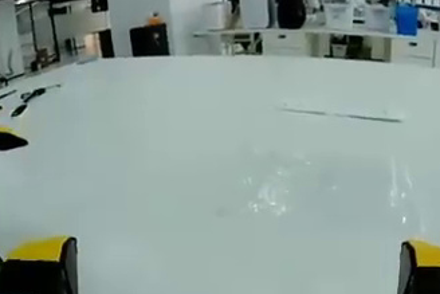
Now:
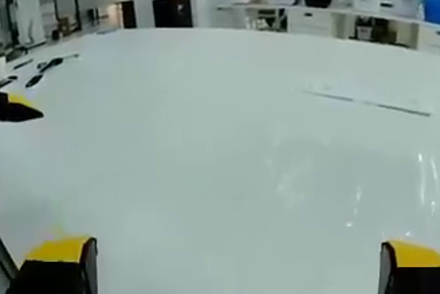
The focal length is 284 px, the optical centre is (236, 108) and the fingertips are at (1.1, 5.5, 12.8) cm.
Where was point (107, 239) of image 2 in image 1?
[92, 254]
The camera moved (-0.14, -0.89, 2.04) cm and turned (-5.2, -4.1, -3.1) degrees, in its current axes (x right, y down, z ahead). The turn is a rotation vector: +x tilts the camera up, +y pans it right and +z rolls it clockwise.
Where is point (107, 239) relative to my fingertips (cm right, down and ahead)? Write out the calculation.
In image 1: (92, 254)
Lens distortion: too large to triangulate
Estimated depth ≈ 26.0 cm
Right of the camera ≈ -13.9 cm
Down from the camera ≈ 14.2 cm
Offset = (right, down, depth) − fingertips = (-13.9, 14.2, 26.0) − (1.1, 5.5, 12.8) = (-15.0, 8.7, 13.2) cm
Between the fingers? no
